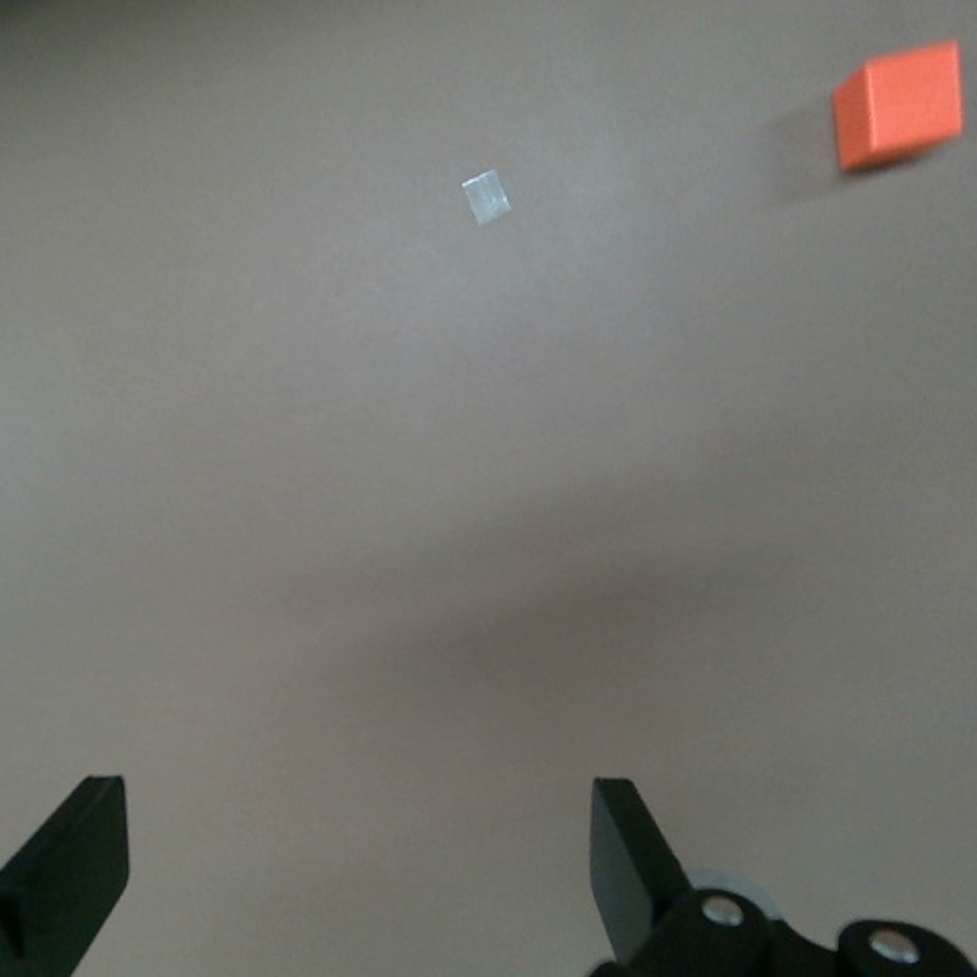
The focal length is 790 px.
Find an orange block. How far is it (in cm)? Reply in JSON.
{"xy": [900, 106], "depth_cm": 44.2}
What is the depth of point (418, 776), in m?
0.615
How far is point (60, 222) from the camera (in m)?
0.566
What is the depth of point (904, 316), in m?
0.508
